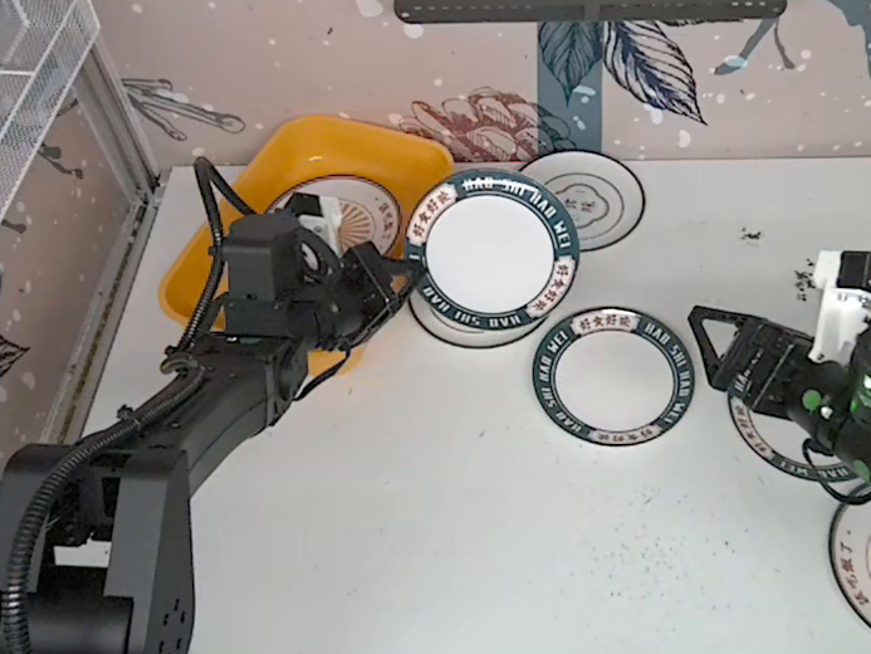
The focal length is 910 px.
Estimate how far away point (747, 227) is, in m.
1.16
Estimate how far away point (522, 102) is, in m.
1.20
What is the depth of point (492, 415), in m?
1.00
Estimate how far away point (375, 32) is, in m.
1.11
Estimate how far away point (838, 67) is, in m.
1.16
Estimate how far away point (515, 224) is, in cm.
95.6
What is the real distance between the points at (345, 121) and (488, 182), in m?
0.34
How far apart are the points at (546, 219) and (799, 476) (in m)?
0.37
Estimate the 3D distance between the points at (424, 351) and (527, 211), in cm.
21.4
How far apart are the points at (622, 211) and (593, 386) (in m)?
0.26
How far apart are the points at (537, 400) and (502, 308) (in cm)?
13.2
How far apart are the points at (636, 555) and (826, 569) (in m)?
0.18
